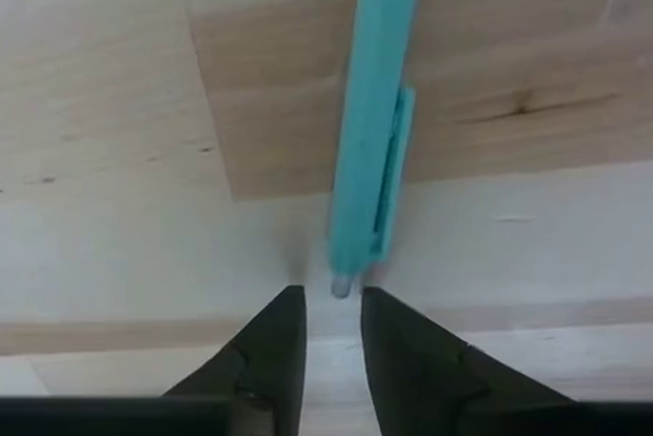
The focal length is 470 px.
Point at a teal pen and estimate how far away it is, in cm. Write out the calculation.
Location: (372, 120)
Opposite edges: (341, 125), (409, 134)
Size in the image = sqrt((409 - 341)^2 + (134 - 125)^2) = 69 px
Physical size: about 1.3 cm
Distance = focal length * physical size / size in the image = 470 * 1.3 / 69 = 8.9 cm
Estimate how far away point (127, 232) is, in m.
0.109
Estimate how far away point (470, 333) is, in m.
0.119
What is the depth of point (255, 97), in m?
0.090
